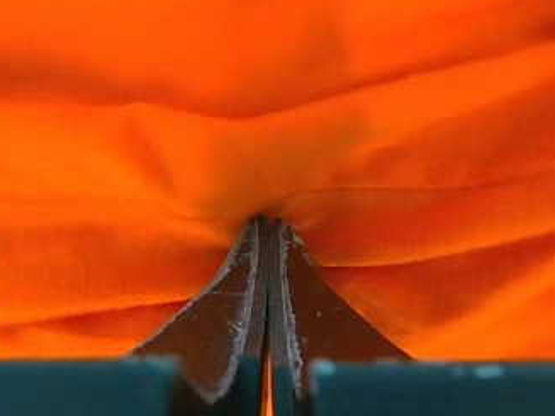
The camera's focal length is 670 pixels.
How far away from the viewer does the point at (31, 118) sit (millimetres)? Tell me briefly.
The point at (31, 118) has a depth from the camera of 133 millimeters.
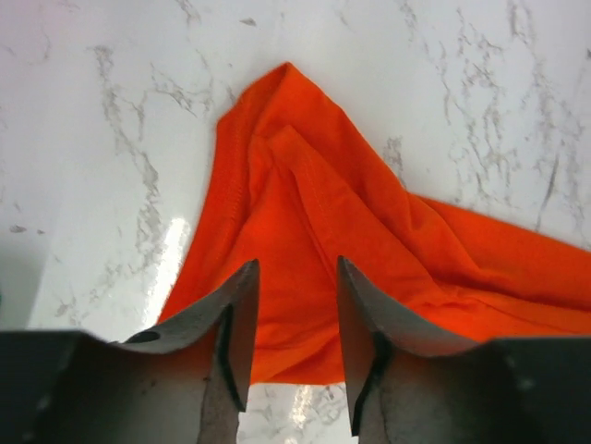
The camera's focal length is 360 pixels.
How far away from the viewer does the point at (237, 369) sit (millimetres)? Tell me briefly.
The point at (237, 369) has a depth from the camera of 98 millimeters.
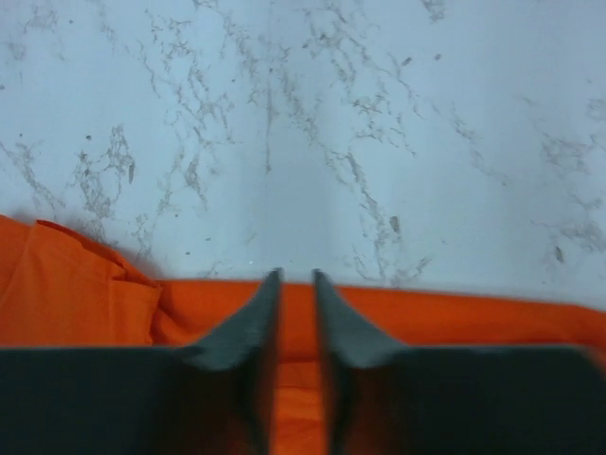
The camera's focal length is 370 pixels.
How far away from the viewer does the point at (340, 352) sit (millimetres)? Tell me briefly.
The point at (340, 352) has a depth from the camera of 73 millimeters.
